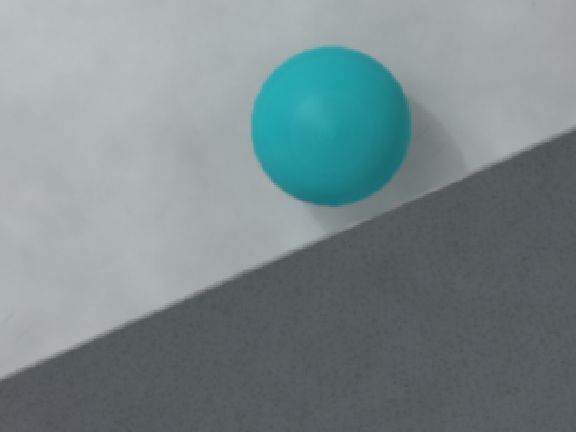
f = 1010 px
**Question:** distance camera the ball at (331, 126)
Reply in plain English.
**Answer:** The depth is 38.6 cm.

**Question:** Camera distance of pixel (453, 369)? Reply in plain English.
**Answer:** Close to 110.6 cm.

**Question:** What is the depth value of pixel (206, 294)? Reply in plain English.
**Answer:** I'd say 109.9 cm.

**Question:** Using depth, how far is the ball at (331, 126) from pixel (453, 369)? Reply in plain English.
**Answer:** 76.4 cm

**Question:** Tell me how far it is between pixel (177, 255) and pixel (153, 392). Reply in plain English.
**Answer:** Close to 68.6 cm.

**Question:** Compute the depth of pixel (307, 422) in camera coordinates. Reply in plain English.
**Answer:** Maybe 112.0 cm.

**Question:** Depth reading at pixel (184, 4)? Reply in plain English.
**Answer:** Roughly 44.5 cm from the viewpoint.

